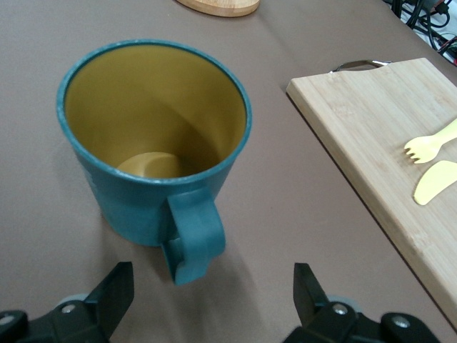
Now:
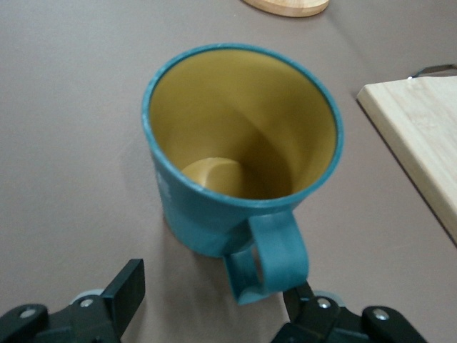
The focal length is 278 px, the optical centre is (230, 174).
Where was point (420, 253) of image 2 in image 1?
[344, 224]
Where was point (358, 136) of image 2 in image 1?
[287, 125]
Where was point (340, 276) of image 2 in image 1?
[275, 252]
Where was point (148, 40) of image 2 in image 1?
[77, 39]
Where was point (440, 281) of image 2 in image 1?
[360, 247]
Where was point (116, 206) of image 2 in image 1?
[50, 206]
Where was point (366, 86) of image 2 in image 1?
[293, 80]
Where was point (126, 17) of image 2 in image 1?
[51, 14]
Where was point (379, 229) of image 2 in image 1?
[308, 207]
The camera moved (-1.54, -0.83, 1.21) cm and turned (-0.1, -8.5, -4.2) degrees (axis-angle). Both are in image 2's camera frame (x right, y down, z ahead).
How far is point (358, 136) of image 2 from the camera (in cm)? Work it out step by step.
In image 1: (287, 125)
Lens distortion: small
With the camera's turn undone = (287, 125) rotated by (0.1, 8.5, 4.2) degrees = (335, 128)
Shift in x = 335 - 358 = -23 px
Pixels from centre = 335 - 230 = 105 px
Depth = (focal length × move right - pixels from centre × move ahead) / shift = (278 × (-1.54) - 105 × 1.21) / (-23) = (-428.12 - 127.05) / (-23) = -555.17 / (-23) = 24.1 cm
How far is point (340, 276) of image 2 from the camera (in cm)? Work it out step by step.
In image 1: (275, 252)
Lens distortion: small
With the camera's turn undone = (275, 252) rotated by (0.1, 8.5, 4.2) degrees = (312, 259)
Shift in x = 312 - 340 = -28 px
Pixels from centre = 312 - 230 = 82 px
Depth = (focal length × move right - pixels from centre × move ahead) / shift = (278 × (-1.54) - 82 × 1.21) / (-28) = (-428.12 - 99.22) / (-28) = -527.34 / (-28) = 18.8 cm
